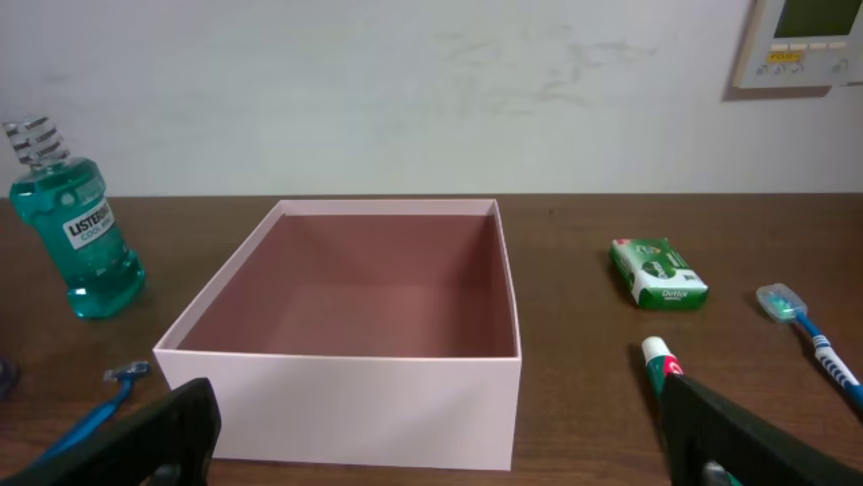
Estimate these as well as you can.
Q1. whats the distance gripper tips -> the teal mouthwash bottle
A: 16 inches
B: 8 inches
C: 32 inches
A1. A

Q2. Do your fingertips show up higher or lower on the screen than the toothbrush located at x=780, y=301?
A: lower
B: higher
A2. A

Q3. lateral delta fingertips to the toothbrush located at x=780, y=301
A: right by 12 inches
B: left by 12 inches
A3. A

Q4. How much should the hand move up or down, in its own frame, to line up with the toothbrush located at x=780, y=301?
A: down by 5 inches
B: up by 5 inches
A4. A

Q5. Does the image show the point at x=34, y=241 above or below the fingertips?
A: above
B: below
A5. A

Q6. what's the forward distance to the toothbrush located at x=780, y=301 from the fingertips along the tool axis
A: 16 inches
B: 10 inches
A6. B

